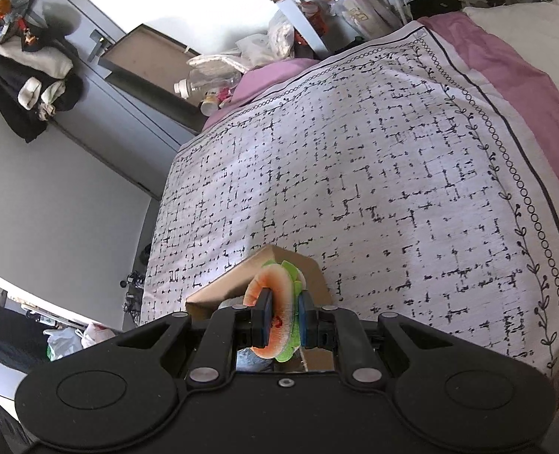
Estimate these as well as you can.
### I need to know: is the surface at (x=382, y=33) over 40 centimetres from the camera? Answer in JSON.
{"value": true}

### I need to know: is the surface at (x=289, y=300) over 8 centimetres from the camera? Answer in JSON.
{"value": true}

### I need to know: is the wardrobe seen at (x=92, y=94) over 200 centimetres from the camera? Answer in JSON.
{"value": false}

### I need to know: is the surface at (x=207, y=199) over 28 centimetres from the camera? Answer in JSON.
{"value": true}

